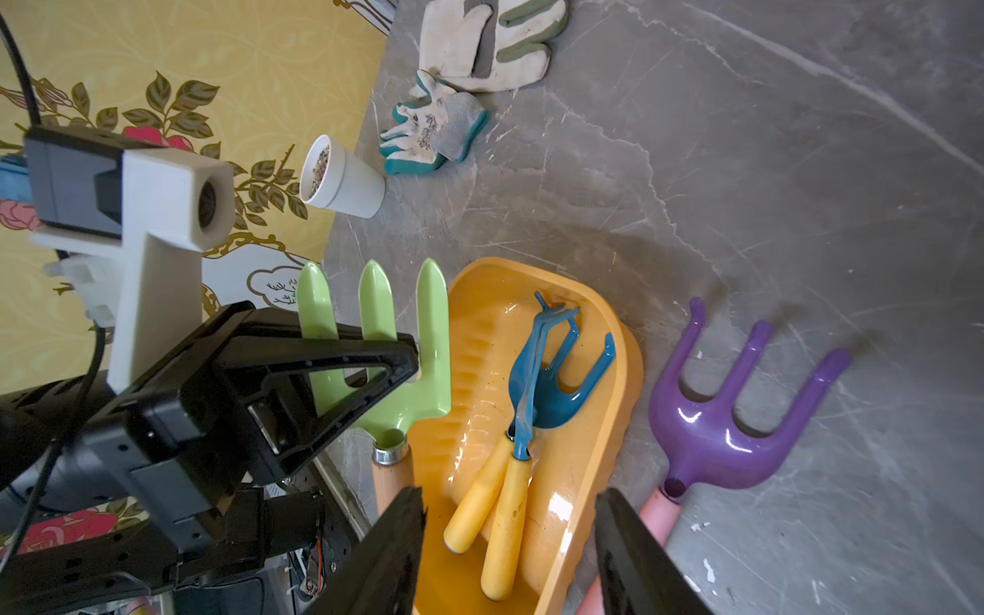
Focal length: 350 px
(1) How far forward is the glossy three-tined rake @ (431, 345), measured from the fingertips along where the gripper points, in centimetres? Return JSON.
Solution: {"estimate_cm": 10.1}
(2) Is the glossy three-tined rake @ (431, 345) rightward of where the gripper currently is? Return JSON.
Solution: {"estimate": false}
